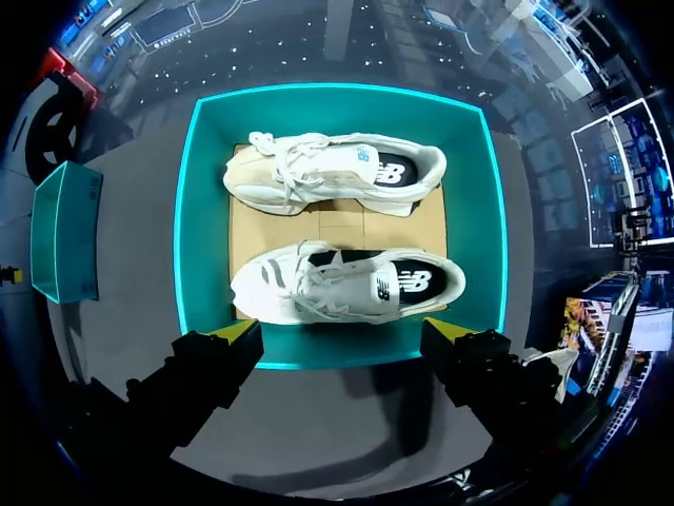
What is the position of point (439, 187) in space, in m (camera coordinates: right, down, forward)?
(0.169, -0.096, 0.353)

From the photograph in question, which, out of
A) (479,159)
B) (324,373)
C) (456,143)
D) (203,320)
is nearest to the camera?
(203,320)

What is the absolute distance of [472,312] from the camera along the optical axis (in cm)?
27.2

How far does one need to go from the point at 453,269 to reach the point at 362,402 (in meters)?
0.289

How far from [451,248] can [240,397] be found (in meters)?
0.458

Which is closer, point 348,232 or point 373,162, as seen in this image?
point 373,162

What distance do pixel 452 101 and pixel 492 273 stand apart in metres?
0.225

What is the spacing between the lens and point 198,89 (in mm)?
321

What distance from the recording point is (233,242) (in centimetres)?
31.3

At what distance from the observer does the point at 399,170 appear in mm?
293

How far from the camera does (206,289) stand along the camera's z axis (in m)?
0.234

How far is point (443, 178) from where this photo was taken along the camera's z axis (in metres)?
0.344

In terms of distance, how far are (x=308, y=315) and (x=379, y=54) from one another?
530mm

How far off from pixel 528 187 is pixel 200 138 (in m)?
0.646

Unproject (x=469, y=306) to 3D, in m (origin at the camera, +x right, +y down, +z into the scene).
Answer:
(0.187, 0.094, 0.281)

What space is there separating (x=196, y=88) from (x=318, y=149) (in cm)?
38.3

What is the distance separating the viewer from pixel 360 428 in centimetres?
32.4

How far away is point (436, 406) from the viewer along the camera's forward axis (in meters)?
0.341

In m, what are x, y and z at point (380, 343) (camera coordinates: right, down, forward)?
(0.044, 0.114, 0.233)

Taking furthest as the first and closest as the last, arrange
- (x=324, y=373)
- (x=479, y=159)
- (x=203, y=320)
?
1. (x=324, y=373)
2. (x=479, y=159)
3. (x=203, y=320)

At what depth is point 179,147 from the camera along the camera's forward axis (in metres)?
0.315

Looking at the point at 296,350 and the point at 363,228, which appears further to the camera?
the point at 363,228

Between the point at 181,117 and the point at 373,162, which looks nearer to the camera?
the point at 373,162
